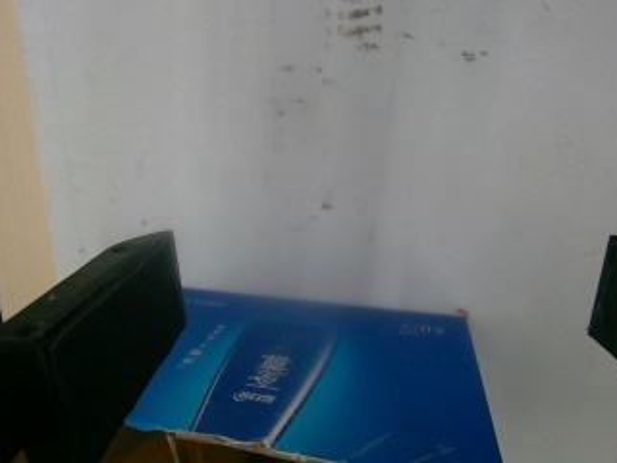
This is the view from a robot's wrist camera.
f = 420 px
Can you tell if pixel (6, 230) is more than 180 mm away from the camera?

yes

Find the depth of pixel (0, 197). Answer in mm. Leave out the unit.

406

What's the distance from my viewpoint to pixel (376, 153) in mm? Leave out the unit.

304

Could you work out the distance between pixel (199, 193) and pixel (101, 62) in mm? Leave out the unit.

123

